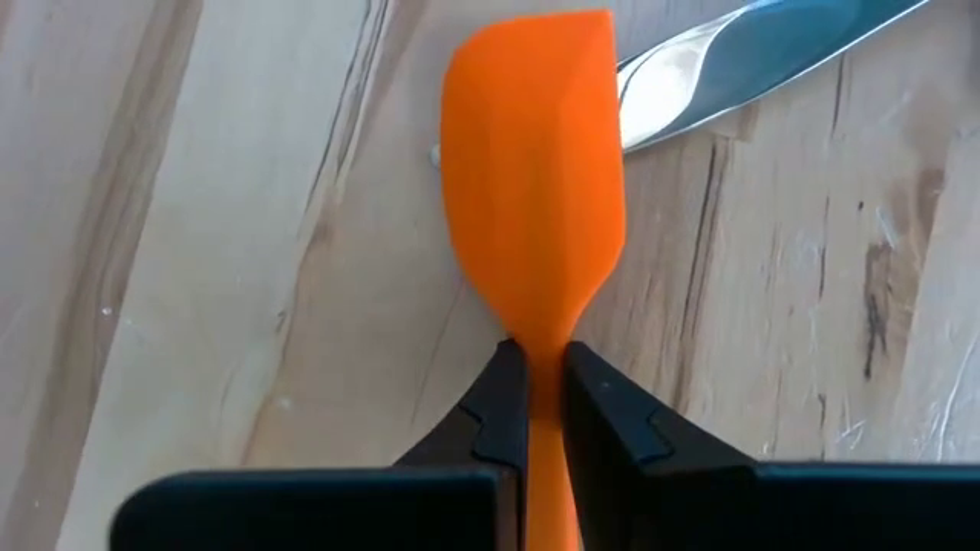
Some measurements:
Operator: Robot hand: nearer to the orange spatula or to the knife?
A) the orange spatula B) the knife
Robot: A
